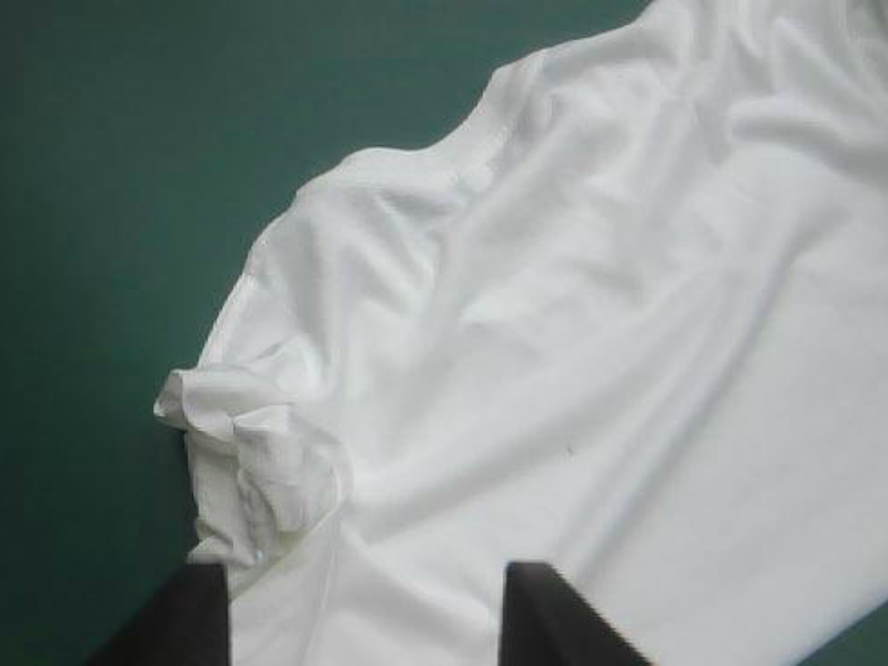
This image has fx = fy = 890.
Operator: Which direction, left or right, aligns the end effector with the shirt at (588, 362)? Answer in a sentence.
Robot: To reach the shirt at (588, 362), the hand has to go right.
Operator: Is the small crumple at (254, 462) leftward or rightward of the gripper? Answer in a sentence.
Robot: Relative to my fingers, the small crumple at (254, 462) is on my left.
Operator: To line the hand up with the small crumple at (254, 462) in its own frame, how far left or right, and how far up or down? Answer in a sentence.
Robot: It's 4 centimeters to the left and 8 centimeters down in the gripper's frame.
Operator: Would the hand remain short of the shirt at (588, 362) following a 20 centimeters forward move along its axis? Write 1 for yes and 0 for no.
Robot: 1
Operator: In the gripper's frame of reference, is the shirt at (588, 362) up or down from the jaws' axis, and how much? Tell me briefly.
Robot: Move the gripper 7 centimeters down.
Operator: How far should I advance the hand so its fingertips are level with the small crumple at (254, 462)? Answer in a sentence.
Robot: In the pointing direction, the distance still to close between the jaws and the small crumple at (254, 462) is 22 centimeters.
